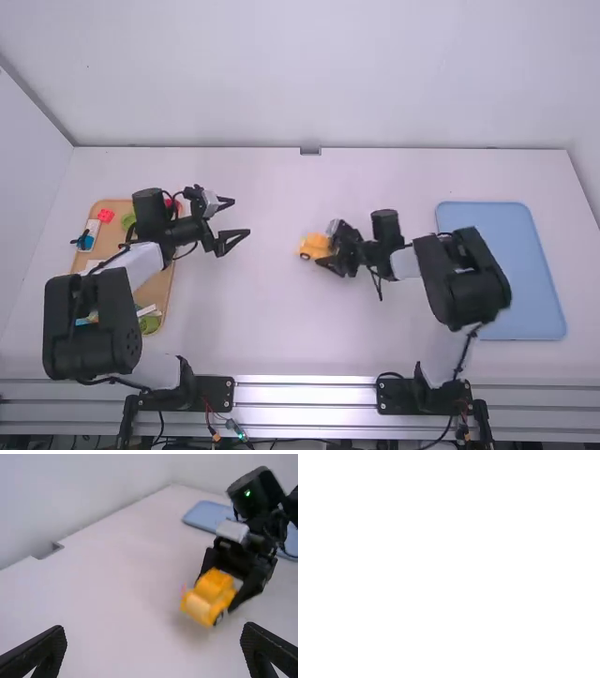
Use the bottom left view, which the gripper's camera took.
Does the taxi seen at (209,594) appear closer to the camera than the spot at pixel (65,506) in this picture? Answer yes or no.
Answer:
Yes.
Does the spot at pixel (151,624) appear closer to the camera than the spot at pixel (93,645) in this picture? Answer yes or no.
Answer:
No.
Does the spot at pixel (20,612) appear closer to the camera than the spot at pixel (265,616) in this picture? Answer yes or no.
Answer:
Yes.
